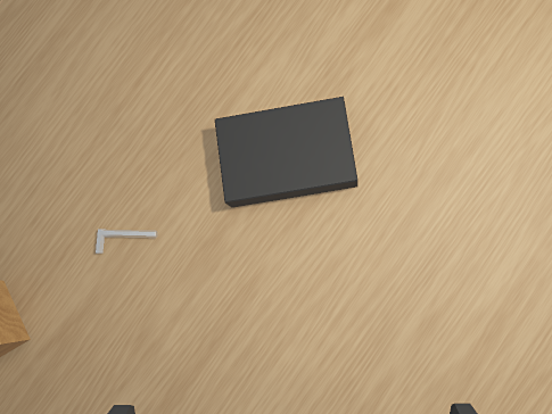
Input: what is distance of the box near column 286, row 152 to the camera
Use centimetres.
Output: approximately 32.2 centimeters
Input: What is the distance between the camera and the spot at column 524, row 287? Use centimetres.
Output: approximately 30.0 centimeters
Input: How far would I have to move to get from the box near column 286, row 152 to the hex key near column 121, row 234 in a straight line? Use centimetres.
Output: approximately 13.5 centimeters
Input: Between the spot at column 97, row 34 and the spot at column 307, row 126, which is at greater depth?
Output: the spot at column 97, row 34
Input: Any idea how far the spot at column 343, row 151 is from the spot at column 529, row 388? Use centimetres.
Output: approximately 20.1 centimeters
Input: How far does the spot at column 524, row 287 sit from the spot at column 97, row 34? Use centimetres.
Output: approximately 37.3 centimeters
Input: What distance is there between the spot at column 307, row 126 and the spot at column 8, row 386? Use centimetres.
Output: approximately 28.3 centimeters
Input: Find the distance between the hex key near column 121, row 234 and the camera. Use centimetres.
Output: approximately 34.9 centimeters
